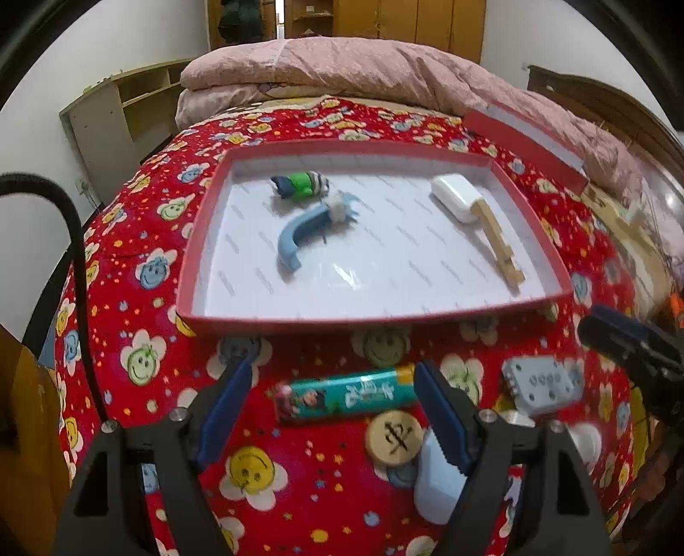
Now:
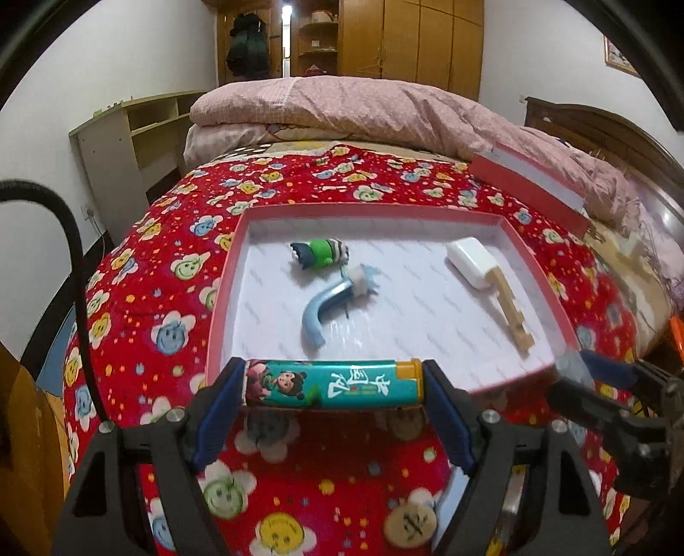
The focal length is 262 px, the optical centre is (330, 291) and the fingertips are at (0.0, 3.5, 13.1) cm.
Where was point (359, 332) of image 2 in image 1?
[336, 256]
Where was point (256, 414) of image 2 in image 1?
[230, 338]
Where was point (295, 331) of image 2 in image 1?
[271, 256]
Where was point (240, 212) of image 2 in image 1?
[225, 156]
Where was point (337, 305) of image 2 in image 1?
[314, 231]
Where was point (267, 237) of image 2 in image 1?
[250, 176]
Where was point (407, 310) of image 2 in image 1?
[388, 239]
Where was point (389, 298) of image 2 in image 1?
[369, 227]
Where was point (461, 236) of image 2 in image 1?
[446, 172]
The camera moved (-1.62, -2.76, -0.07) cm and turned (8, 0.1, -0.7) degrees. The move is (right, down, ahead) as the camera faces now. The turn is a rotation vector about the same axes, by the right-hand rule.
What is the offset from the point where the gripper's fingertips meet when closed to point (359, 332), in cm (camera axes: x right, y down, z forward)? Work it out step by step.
In image 1: (336, 256)
Lens distortion: small
With the camera's turn undone = (336, 256) rotated by (-8, -0.1, 0.7) degrees = (336, 293)
Parallax in y = 293 - 332 = -39 px
Pixels from centre = 293 - 291 = 2 px
Depth = (focal length * move down - pixels from centre * move ahead) / parallax = (262 * (-2.76) - 2 * (-0.07)) / (-39) = (-723.12 - (-0.14)) / (-39) = -722.98 / (-39) = 18.5 cm
Right of the camera = (x - centre x) * depth / focal length = (359 - 330) * 18.5 / 262 = 2.0 cm
Down from the camera = (y - centre y) * depth / focal length = (332 - 291) * 18.5 / 262 = 2.9 cm
From the fingertips = (right, down, depth) - fingertips = (2.0, 2.9, 18.5) - (0.0, 3.5, 13.1) = (2.0, -0.6, 5.4) cm
Between the fingers? no
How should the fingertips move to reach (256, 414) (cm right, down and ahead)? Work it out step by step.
In image 1: (230, 338)
Lens distortion: too large to triangulate
Estimated depth ≈ 14.6 cm
Right of the camera ≈ -4.6 cm
Down from the camera ≈ 7.6 cm
From the fingertips = (right, down, depth) - fingertips = (-4.6, 7.6, 14.6) - (0.0, 3.5, 13.1) = (-4.6, 4.1, 1.5) cm
Between the fingers? no
